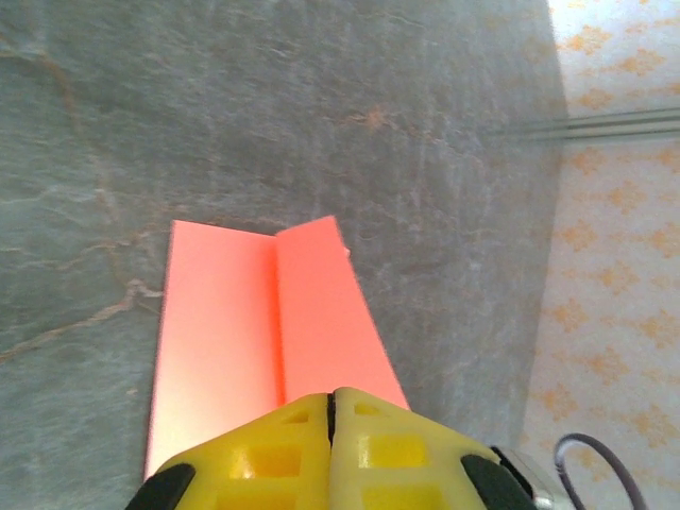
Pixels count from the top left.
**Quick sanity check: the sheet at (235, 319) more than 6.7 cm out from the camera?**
Yes.

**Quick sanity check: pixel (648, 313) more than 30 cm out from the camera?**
Yes.

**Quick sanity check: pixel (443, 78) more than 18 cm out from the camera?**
Yes.

